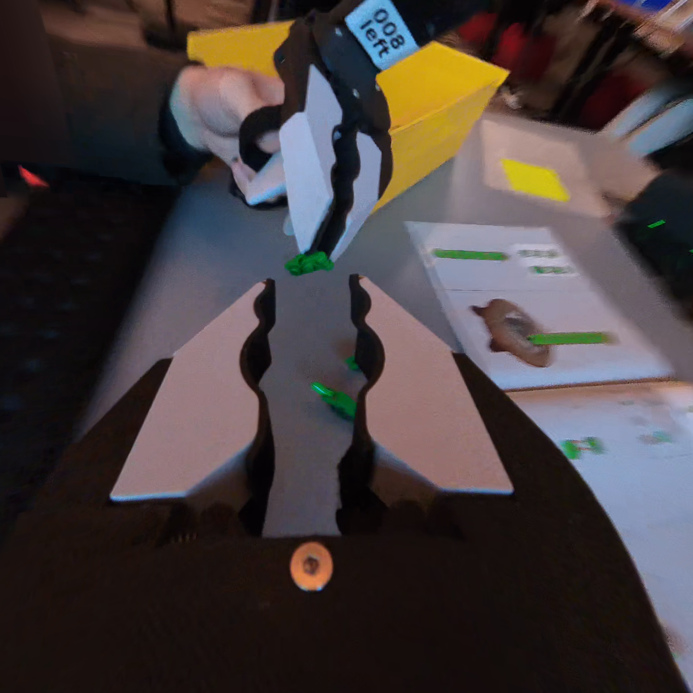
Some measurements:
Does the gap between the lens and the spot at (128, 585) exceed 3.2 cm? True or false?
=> true
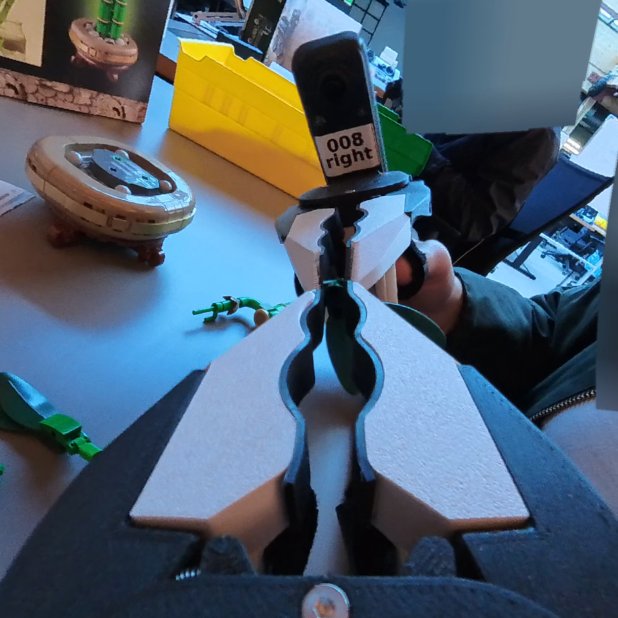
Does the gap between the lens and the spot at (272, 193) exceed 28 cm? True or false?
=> true
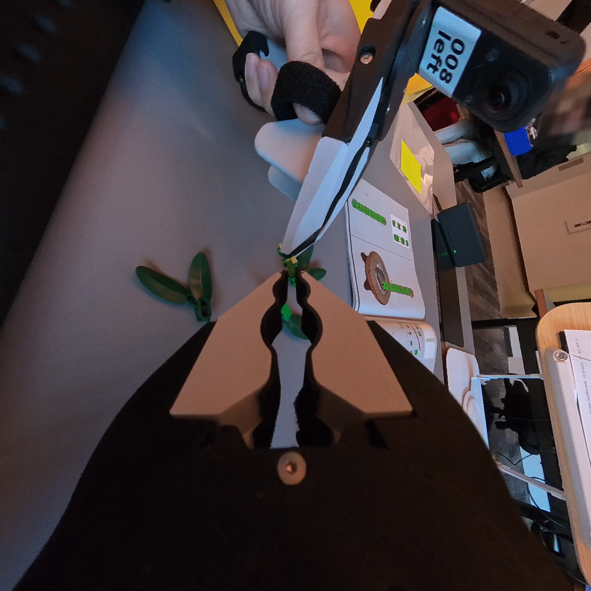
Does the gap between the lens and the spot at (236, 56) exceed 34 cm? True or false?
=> false
